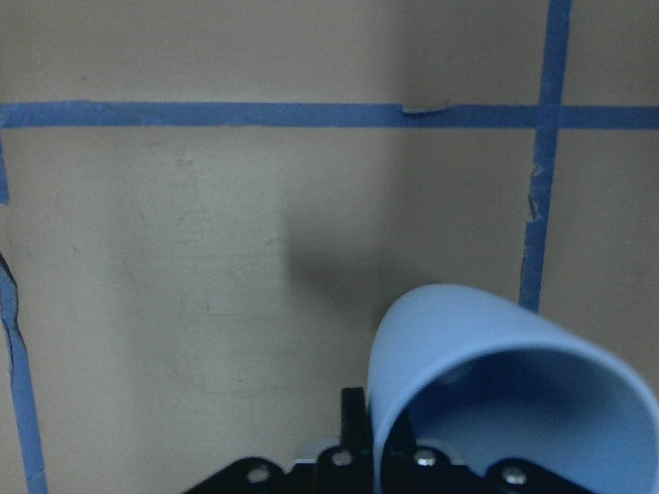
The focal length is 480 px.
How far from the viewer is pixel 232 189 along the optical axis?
8.29 inches

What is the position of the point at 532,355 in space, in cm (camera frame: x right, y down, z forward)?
(8.5, 4.5, 20.1)

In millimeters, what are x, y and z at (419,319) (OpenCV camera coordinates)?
(33, 27, 181)

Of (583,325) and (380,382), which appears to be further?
(583,325)

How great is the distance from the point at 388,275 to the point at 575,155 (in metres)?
0.10

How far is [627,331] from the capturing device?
0.23 metres

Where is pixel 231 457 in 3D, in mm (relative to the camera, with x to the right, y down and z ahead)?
(-51, 105, 240)

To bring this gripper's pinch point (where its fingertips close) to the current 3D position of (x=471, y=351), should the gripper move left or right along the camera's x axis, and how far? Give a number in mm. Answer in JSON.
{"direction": "right", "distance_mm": 27}

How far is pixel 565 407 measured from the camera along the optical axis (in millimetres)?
176

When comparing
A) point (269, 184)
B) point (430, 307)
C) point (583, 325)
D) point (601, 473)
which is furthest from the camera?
point (583, 325)

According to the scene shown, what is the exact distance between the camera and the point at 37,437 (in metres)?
0.23

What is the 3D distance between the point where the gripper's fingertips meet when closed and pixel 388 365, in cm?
2.0

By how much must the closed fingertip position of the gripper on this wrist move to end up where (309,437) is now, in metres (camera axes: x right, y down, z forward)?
(-0.024, 0.037, 0.079)

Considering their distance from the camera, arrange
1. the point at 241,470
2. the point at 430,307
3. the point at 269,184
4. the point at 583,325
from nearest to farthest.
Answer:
1. the point at 241,470
2. the point at 430,307
3. the point at 269,184
4. the point at 583,325

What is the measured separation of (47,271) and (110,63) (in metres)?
0.10

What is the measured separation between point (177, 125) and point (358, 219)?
0.09 metres

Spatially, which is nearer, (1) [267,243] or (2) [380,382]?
(2) [380,382]

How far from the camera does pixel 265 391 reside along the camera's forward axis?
23.3 centimetres

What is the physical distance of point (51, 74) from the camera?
0.20 metres

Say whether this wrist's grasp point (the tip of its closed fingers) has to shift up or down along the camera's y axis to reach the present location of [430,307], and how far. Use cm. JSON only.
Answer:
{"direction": "up", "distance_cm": 3.5}

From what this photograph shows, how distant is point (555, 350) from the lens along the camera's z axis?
18.2 cm

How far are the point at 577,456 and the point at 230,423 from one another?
0.15 metres

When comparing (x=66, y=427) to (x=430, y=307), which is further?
(x=66, y=427)

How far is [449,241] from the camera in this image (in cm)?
22.0

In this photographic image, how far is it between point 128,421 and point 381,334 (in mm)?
133

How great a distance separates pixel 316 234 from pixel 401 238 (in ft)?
0.13

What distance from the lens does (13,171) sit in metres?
0.20
